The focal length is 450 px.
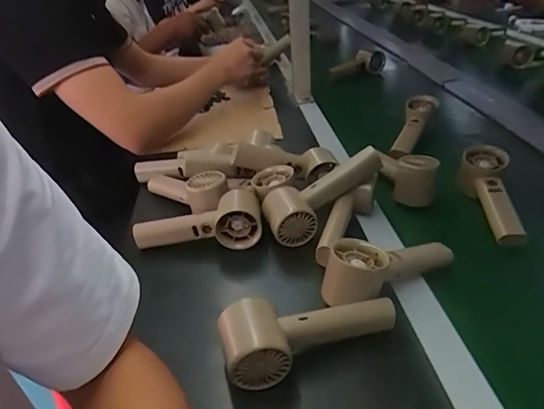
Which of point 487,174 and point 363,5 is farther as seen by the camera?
point 363,5

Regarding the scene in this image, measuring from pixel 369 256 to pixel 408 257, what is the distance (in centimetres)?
5.4

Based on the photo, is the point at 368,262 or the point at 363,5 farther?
the point at 363,5

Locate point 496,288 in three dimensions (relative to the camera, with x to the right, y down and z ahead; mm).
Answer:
(340, 127, 685)

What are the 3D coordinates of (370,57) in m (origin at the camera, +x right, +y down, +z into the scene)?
(0.248, -0.371, 1.145)

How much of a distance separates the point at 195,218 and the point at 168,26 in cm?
115.5

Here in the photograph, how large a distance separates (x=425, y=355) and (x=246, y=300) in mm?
163

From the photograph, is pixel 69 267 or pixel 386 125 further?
pixel 386 125

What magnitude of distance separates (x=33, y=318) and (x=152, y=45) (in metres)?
1.501

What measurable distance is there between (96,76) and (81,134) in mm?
105

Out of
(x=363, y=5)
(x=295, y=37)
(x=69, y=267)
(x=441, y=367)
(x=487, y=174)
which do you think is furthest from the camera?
(x=363, y=5)

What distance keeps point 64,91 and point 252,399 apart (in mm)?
639

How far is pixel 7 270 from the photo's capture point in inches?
9.22

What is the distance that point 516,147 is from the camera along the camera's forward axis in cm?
80.6

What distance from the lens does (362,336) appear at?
0.411 m

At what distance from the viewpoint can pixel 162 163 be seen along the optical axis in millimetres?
722

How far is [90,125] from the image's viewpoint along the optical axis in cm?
79.8

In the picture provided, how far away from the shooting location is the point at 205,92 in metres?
1.049

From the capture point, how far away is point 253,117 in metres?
0.931

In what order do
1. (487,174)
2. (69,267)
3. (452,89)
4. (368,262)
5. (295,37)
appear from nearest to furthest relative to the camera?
(69,267) < (368,262) < (487,174) < (295,37) < (452,89)

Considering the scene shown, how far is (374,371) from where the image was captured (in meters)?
0.381

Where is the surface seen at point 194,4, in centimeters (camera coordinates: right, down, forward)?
(-36.4, -93.6, 212.4)

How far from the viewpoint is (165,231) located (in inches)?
22.30
